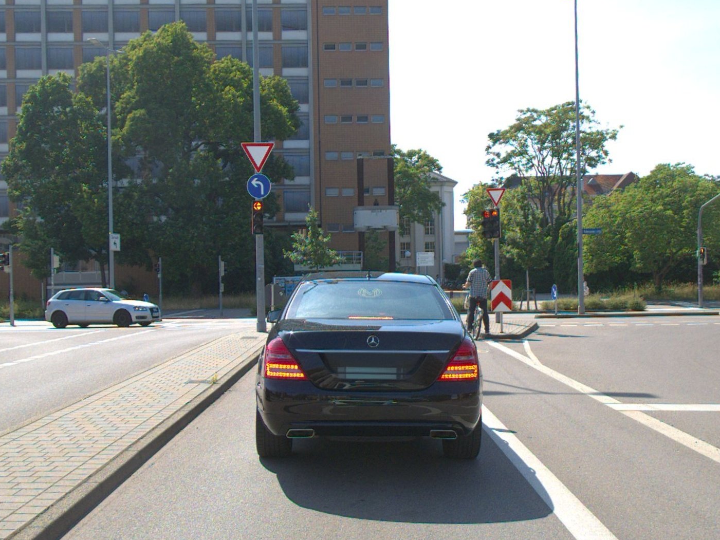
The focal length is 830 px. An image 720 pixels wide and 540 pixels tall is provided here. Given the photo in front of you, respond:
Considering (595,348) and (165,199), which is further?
(165,199)

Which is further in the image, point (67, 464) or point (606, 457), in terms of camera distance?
point (606, 457)

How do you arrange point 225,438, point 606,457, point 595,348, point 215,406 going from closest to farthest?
point 606,457 → point 225,438 → point 215,406 → point 595,348

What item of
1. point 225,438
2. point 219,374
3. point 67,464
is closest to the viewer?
point 67,464

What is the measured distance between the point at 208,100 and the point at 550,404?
176 feet

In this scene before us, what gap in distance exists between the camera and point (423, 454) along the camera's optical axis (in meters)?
6.73

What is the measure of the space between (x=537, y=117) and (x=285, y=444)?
71.8m

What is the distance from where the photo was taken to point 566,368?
45.0ft

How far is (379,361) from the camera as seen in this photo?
5.88 meters

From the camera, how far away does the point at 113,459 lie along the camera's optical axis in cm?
632

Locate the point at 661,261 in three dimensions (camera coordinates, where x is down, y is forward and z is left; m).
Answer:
(-0.57, 60.30, -22.00)

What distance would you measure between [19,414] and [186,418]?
228 cm

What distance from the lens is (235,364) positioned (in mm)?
13002

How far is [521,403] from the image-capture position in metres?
9.99

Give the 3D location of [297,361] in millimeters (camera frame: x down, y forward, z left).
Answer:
(641, 6052, 458)

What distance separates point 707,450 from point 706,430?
3.49 feet

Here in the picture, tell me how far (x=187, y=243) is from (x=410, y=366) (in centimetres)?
5321

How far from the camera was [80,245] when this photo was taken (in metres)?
61.5

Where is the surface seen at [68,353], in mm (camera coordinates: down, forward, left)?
(1694, 17710, 6194)

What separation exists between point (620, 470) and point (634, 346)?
11760mm

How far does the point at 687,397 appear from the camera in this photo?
413 inches

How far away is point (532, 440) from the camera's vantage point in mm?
7737
